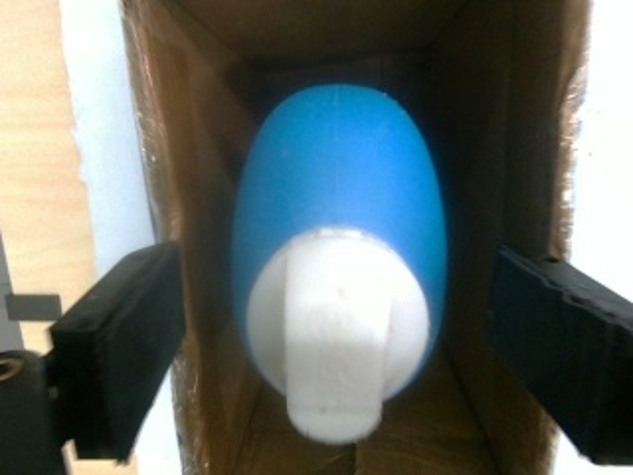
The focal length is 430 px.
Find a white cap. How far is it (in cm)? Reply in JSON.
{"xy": [337, 321], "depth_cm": 6.7}
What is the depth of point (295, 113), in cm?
10.0
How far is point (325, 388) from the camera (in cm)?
6.7
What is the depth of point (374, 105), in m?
0.091
